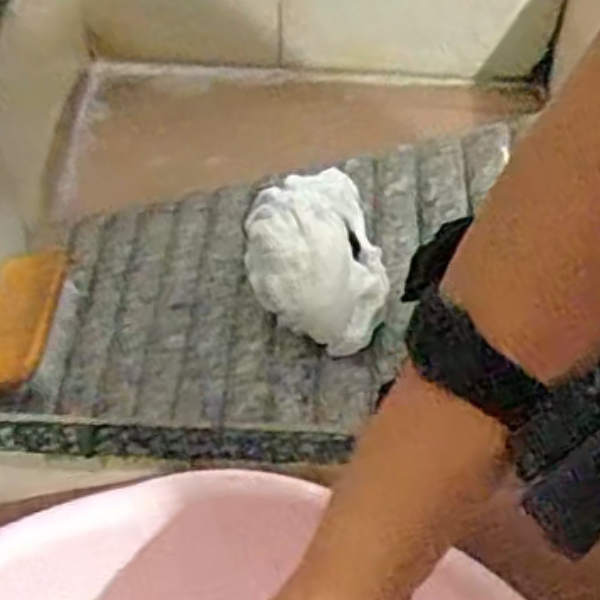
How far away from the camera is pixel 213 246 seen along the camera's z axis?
758mm

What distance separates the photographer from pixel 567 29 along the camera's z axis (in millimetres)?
1035

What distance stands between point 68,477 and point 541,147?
12.38 inches

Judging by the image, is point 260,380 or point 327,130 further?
point 327,130

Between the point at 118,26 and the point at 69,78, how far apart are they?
0.307ft

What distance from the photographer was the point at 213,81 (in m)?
1.021

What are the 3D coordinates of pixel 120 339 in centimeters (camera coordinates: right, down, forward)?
(-13.3, 3.0, 72.3)

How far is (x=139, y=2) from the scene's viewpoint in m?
0.957

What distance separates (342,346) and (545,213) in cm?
29.1

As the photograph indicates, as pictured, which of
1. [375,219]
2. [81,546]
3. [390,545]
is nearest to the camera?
[390,545]

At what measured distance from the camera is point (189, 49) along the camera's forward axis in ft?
3.311

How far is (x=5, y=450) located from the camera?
51.7 centimetres

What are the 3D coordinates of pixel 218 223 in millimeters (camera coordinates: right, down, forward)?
(-64, -60, 776)

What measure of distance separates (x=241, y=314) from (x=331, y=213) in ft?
0.353

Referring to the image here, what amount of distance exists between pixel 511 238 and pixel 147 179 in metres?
0.636

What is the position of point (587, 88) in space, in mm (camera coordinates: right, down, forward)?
(100, -73, 339)

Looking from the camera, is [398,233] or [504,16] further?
[504,16]

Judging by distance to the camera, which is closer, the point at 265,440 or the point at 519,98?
the point at 265,440

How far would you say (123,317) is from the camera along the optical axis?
2.425ft

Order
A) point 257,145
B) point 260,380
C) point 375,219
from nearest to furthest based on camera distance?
point 260,380, point 375,219, point 257,145

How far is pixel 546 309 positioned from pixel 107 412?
0.395 metres

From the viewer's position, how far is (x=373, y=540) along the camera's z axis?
0.353 m

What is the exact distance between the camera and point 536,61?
1054 mm
